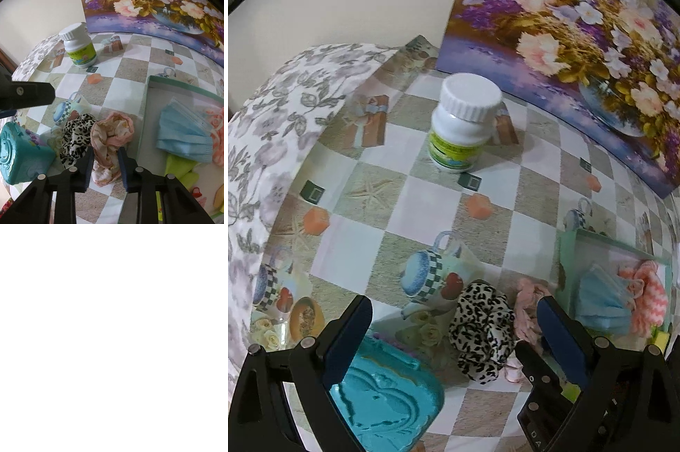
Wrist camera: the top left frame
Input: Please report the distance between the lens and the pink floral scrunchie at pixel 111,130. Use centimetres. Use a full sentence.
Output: The pink floral scrunchie at pixel 111,130 sits 13.8 centimeters from the camera.
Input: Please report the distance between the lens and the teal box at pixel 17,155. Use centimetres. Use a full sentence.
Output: The teal box at pixel 17,155 sits 7.7 centimeters from the camera.
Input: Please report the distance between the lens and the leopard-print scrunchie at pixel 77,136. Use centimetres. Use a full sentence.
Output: The leopard-print scrunchie at pixel 77,136 sits 12.6 centimeters from the camera.
